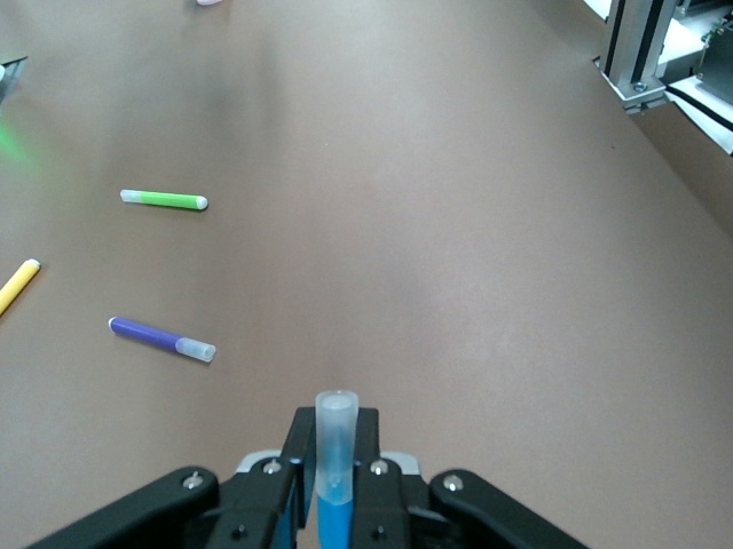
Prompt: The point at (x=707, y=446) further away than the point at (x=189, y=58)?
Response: no

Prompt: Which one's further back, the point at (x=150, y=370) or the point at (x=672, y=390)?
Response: point at (x=150, y=370)

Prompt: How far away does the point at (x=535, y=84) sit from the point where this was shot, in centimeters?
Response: 47.4

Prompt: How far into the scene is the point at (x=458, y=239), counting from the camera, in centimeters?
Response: 39.8

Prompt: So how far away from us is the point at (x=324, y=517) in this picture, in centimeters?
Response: 14.8

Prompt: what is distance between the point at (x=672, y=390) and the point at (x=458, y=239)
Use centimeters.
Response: 19.5

